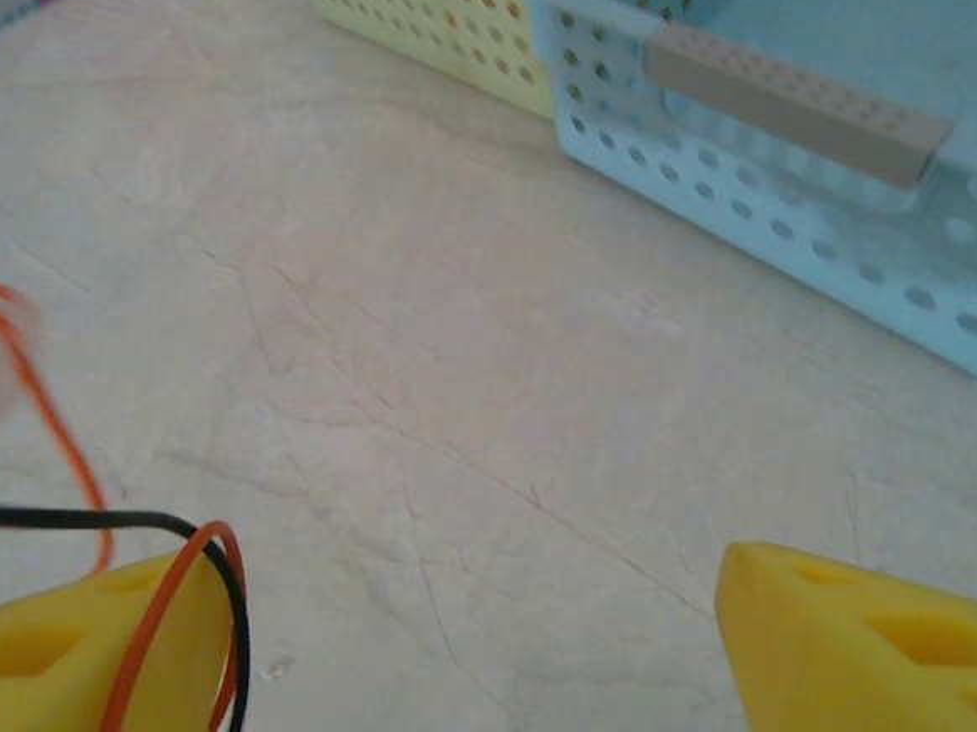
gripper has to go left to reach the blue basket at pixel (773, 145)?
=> nope
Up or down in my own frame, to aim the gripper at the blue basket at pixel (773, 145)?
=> up
